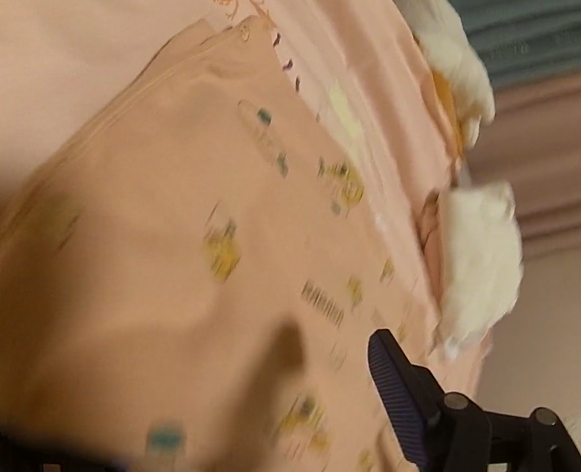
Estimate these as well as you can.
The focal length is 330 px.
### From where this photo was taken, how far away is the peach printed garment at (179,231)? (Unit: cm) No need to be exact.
11

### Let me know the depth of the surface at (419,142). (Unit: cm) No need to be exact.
43

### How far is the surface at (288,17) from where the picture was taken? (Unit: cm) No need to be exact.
26

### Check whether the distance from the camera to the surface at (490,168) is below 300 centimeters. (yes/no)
yes

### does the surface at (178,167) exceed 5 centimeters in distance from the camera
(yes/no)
yes

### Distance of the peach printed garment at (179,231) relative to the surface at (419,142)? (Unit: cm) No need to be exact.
41

